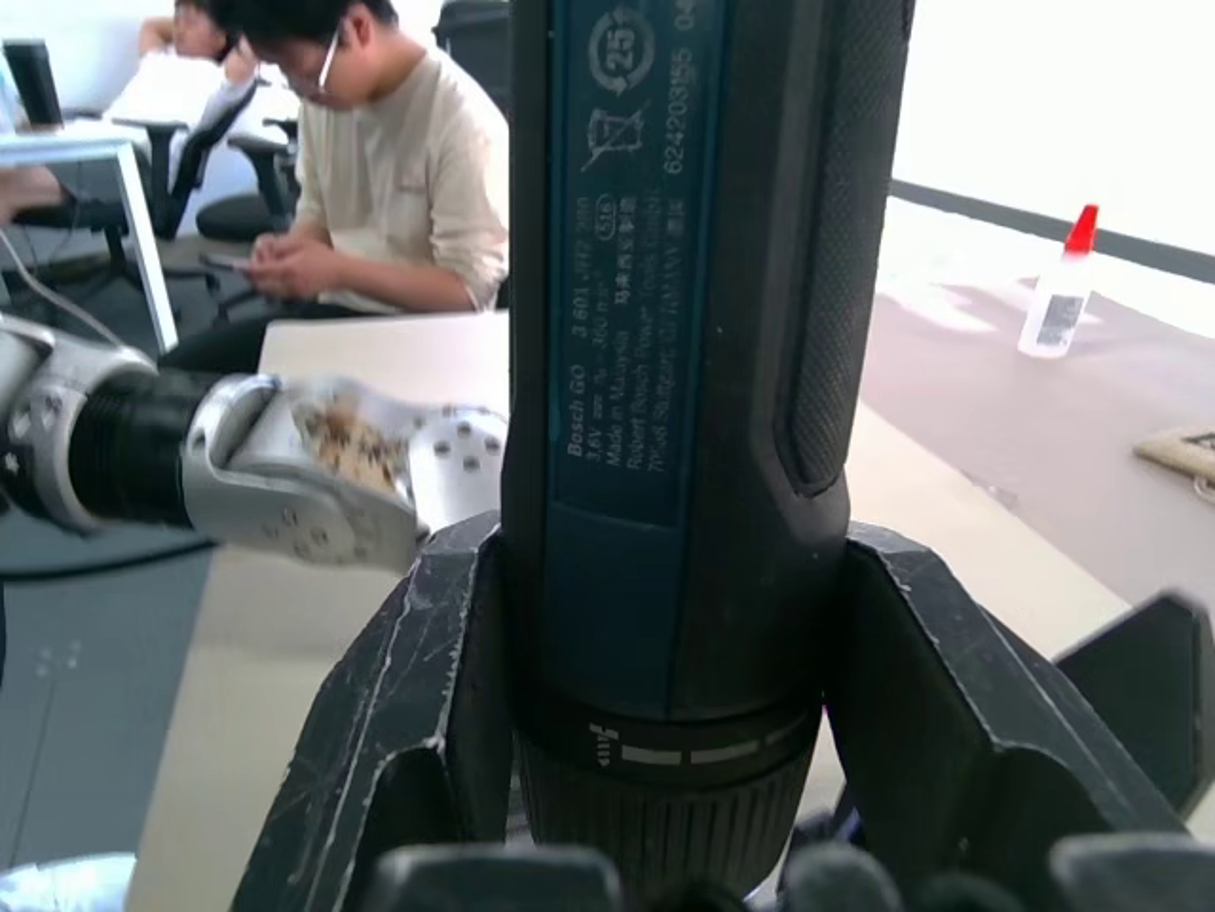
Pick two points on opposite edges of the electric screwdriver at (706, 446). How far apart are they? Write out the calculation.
Actual size ≈ 3.2 cm
Opposite edges: (509, 442), (845, 450)
Size in the image = √((845 − 509)² + (450 − 442)²) = 336 px
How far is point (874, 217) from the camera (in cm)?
6.5
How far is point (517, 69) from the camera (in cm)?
6.3
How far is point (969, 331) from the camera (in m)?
0.668
